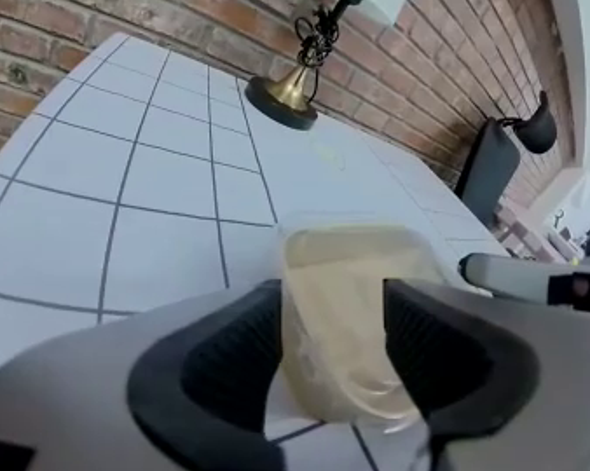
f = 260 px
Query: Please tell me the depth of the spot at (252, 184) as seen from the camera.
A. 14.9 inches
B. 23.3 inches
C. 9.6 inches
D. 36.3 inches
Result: C
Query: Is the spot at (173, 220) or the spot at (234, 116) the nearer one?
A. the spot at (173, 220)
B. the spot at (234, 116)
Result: A
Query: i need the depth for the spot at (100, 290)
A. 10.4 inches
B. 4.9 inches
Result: B
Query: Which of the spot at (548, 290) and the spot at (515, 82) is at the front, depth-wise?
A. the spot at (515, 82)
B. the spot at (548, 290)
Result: B
